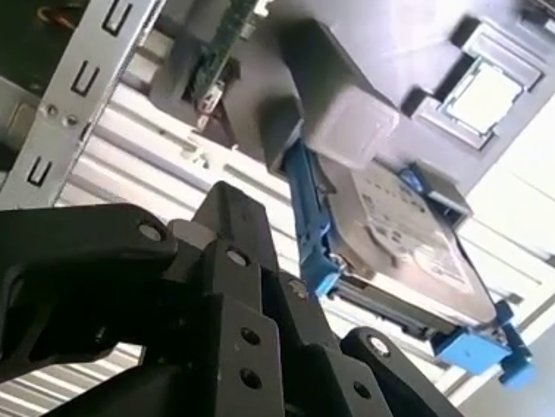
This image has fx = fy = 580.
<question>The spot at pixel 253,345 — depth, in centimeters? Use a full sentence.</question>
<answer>From the lens, the spot at pixel 253,345 is about 8.9 cm away.</answer>
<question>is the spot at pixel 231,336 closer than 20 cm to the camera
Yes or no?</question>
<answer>yes</answer>
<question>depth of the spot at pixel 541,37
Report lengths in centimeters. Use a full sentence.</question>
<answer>The spot at pixel 541,37 has a depth from the camera of 35.1 cm.</answer>
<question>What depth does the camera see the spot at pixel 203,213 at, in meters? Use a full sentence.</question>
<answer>The depth of the spot at pixel 203,213 is 0.152 m.</answer>
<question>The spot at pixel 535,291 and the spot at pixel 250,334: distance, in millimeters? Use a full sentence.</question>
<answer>A straight line from the spot at pixel 535,291 to the spot at pixel 250,334 would be 419 mm long.</answer>
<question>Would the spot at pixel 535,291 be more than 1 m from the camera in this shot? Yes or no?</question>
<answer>no</answer>
